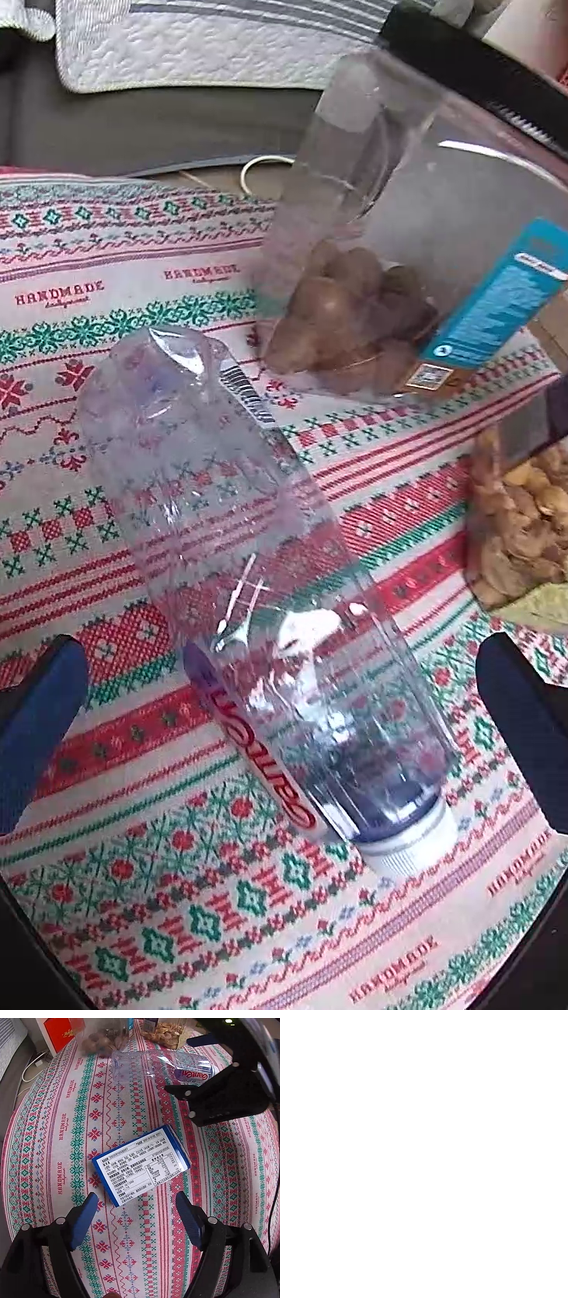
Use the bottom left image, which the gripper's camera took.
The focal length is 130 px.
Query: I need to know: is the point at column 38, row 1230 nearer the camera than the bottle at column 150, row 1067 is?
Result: yes
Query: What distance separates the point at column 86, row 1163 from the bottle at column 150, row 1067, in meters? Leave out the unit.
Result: 0.160
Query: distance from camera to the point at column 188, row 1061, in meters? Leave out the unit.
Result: 0.151
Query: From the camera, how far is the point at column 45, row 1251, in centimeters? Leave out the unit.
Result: 12.0
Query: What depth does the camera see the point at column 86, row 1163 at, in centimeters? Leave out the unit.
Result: 15.2
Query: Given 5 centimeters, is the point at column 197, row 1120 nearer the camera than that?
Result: no
